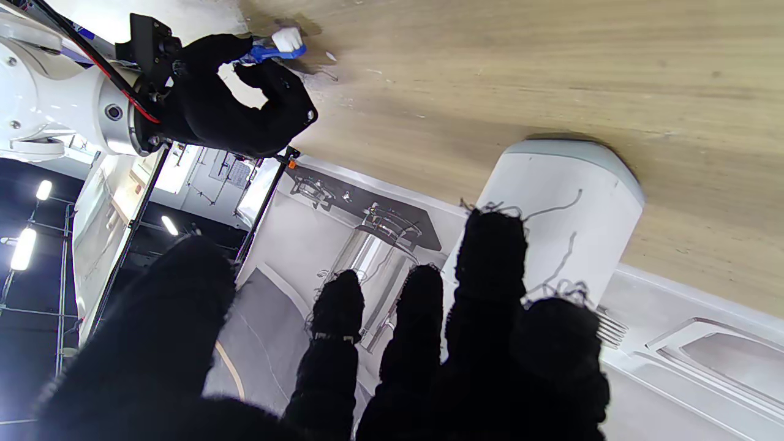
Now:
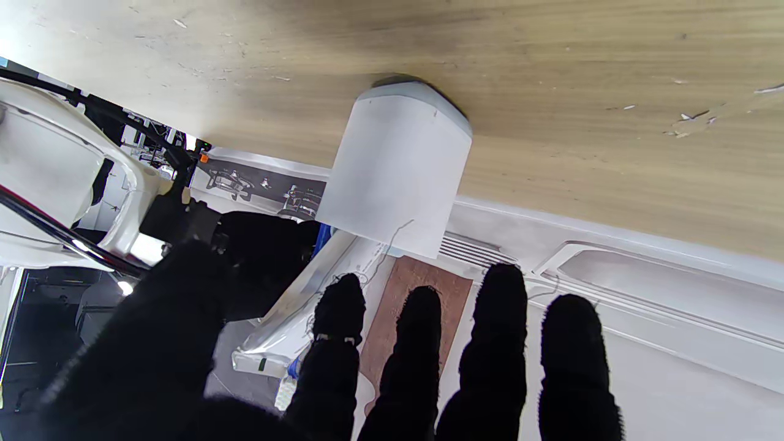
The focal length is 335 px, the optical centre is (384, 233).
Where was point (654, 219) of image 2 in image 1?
out of view
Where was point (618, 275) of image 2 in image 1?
[763, 372]
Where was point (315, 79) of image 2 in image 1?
[457, 121]
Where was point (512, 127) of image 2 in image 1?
[699, 204]
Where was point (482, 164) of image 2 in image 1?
hidden
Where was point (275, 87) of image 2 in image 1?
[403, 120]
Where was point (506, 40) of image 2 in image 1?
[775, 124]
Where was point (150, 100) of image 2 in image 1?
hidden
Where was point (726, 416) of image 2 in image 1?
out of view
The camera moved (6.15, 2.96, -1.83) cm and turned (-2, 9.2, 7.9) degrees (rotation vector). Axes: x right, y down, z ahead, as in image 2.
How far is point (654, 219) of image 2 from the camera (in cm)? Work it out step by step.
Match in image 1: out of view, so can't triangulate
Estimated depth ≈ 37.6 cm
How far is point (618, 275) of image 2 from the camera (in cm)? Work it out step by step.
Match in image 1: (763, 372)
Lens distortion: too large to triangulate
Estimated depth ≈ 46.5 cm
